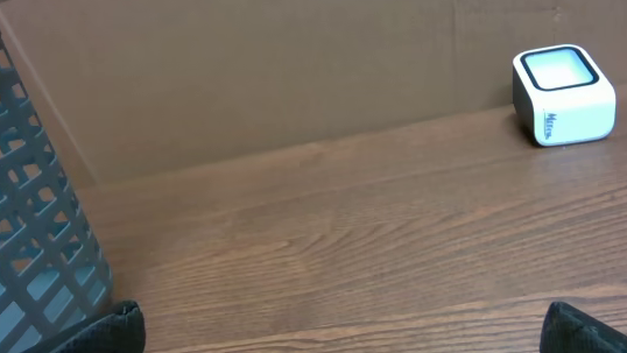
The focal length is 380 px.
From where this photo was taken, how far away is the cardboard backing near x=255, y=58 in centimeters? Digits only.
59.7
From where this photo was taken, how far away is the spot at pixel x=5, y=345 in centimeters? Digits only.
22.5
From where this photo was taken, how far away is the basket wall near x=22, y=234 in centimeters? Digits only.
24.9
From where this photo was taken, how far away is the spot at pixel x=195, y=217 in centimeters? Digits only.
50.7
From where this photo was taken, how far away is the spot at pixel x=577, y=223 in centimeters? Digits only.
32.7
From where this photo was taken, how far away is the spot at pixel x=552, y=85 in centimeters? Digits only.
44.0
